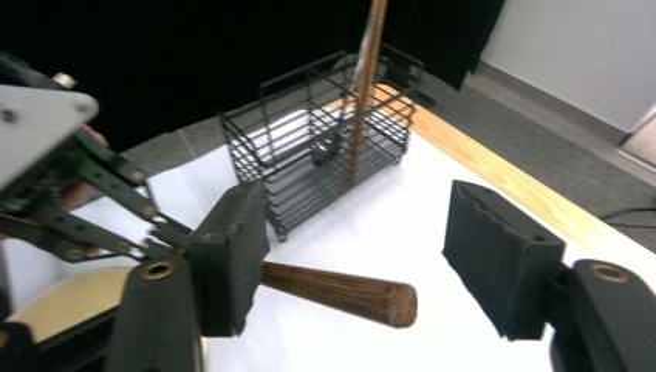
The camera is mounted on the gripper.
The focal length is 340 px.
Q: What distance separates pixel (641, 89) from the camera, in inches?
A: 51.4 in.
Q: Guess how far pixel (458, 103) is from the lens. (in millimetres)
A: 1657 mm.
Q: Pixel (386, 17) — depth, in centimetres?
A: 146.8 cm.
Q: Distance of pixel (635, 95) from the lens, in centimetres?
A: 132.8 cm.
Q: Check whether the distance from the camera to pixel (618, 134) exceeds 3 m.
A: No.
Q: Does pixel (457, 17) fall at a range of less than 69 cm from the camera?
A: No.
